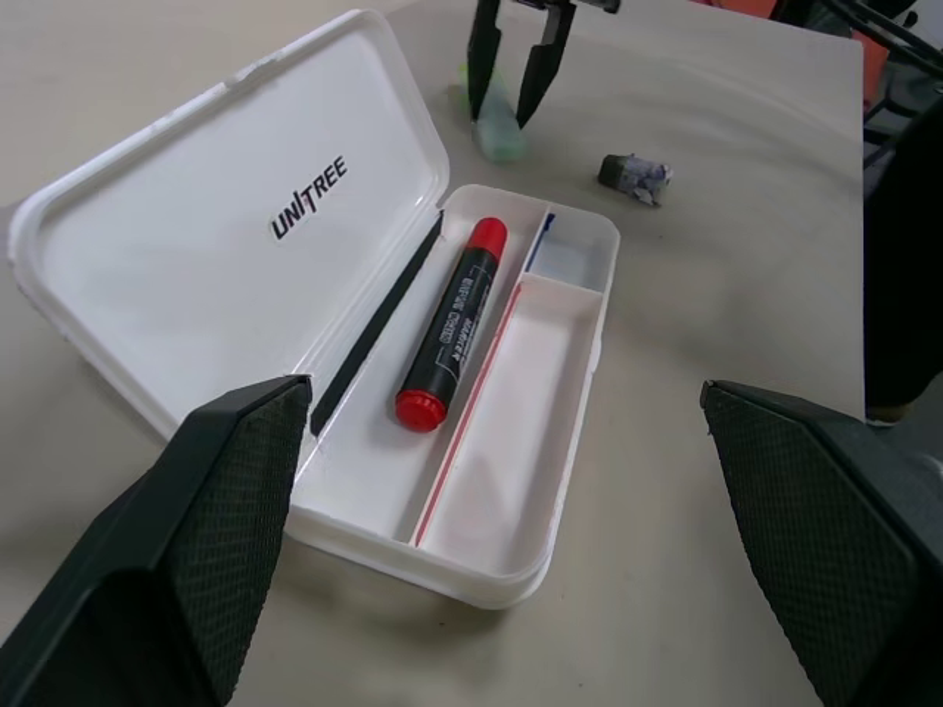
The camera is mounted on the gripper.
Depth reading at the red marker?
Around 7.9 inches.
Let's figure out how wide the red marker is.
Something like 0.6 inches.
